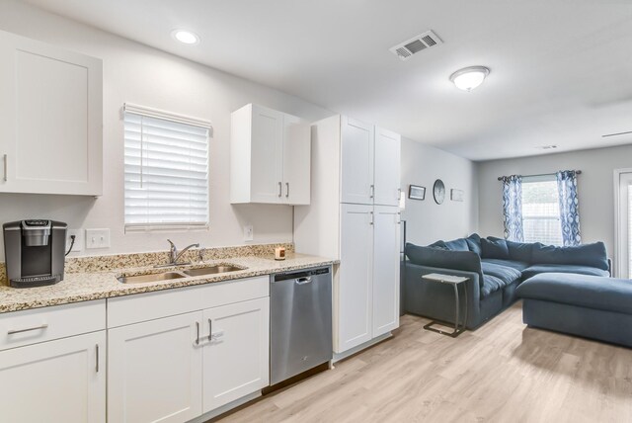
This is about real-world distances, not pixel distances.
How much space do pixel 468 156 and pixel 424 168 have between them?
1722mm

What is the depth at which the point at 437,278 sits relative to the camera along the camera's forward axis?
3402 mm

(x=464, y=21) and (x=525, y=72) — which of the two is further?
(x=525, y=72)

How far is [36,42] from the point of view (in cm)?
162

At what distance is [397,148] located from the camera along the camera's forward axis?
3287mm

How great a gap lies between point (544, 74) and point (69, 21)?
143 inches

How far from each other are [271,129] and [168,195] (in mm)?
971

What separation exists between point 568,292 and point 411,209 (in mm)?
2181

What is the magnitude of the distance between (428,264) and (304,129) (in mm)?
2393

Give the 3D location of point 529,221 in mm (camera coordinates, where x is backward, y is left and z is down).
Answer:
(-6258, -4363, 212)

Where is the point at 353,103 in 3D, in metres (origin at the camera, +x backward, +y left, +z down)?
(-3.43, -0.41, -1.21)

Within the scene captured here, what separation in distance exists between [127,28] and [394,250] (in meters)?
2.88

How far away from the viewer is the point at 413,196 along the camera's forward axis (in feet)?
16.0

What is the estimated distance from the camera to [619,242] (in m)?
5.24

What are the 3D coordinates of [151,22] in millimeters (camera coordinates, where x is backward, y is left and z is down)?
(-1984, 1064, -1224)

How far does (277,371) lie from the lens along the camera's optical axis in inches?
87.0

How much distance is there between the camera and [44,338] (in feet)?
4.46

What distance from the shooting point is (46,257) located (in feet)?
5.35

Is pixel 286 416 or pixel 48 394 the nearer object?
pixel 48 394

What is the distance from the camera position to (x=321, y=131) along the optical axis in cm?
283

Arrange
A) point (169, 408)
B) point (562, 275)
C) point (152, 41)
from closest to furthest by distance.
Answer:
point (169, 408) < point (152, 41) < point (562, 275)

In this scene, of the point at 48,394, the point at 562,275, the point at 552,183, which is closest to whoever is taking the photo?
the point at 48,394

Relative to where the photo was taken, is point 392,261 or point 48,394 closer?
point 48,394
